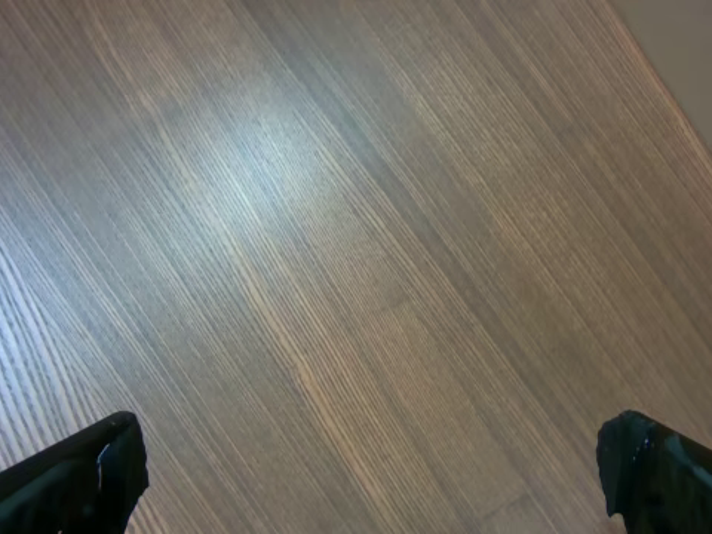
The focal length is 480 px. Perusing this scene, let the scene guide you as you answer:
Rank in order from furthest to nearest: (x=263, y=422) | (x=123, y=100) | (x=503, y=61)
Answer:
(x=503, y=61), (x=123, y=100), (x=263, y=422)

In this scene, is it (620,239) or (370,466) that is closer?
(370,466)

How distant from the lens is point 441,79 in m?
0.377

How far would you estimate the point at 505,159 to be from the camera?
0.372m

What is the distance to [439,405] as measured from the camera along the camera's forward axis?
1.128 feet

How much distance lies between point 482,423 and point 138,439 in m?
0.292

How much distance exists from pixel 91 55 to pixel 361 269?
25.3 centimetres

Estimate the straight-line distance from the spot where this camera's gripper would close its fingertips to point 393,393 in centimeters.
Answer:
25.5

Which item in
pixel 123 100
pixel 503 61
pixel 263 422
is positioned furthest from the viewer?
pixel 503 61

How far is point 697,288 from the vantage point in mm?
368

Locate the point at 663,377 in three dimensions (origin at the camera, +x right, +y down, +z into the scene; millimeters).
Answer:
(238, 85, 357)

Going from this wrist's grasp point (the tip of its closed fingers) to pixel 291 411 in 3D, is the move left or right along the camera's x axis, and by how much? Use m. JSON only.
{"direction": "left", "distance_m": 0.049}

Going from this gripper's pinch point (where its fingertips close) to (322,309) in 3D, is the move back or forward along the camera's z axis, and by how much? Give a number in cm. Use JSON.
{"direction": "forward", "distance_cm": 25.3}

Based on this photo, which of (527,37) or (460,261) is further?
(527,37)

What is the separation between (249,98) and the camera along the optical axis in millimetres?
365

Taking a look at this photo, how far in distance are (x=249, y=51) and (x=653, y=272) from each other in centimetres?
35.8

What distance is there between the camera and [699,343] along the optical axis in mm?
362

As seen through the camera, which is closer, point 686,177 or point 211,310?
point 211,310

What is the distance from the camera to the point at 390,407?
1.122 feet

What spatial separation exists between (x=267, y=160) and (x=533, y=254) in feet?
0.696

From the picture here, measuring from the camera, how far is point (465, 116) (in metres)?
0.374

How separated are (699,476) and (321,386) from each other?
288 mm

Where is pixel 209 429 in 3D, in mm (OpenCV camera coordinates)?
(-99, 111, 333)

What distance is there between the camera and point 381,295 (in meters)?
0.352

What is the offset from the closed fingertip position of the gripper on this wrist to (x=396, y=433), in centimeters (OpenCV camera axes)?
(2.5, 8.4, 24.5)

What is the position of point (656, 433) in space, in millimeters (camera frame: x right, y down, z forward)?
(52, 29, 79)

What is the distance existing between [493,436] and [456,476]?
0.128ft
